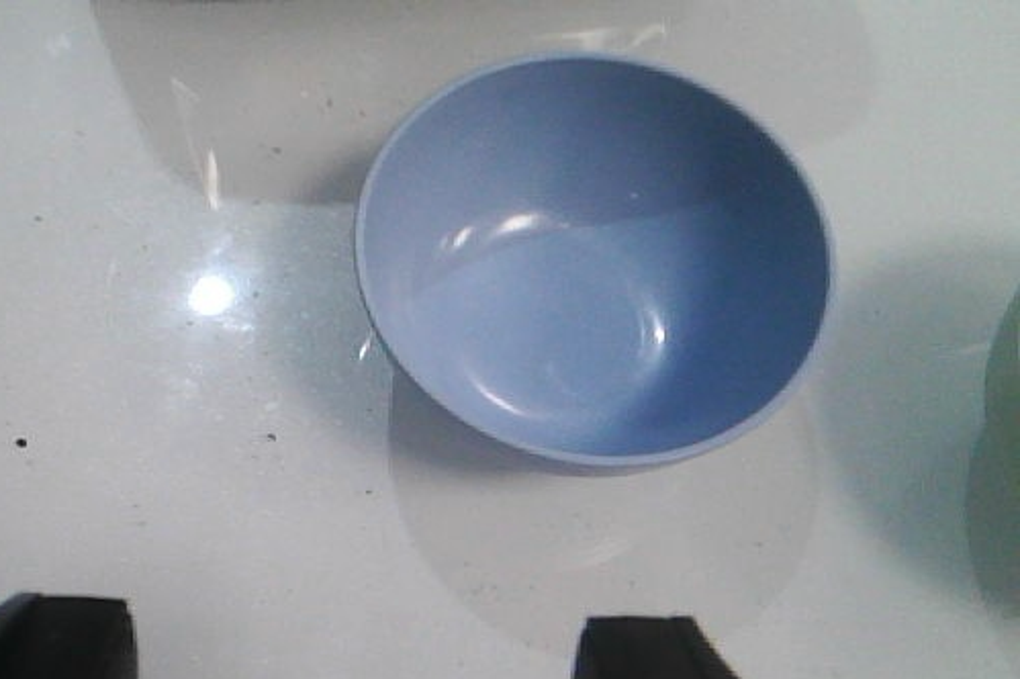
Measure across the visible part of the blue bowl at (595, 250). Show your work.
True size ~ 13.1 cm
Opposite edges: (381, 154), (802, 364)
Size in pixels = sqrt((802 - 381)**2 + (364 - 154)**2) = 470 px
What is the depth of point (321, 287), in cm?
34.0
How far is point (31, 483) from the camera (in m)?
0.311
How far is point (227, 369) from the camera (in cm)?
32.7
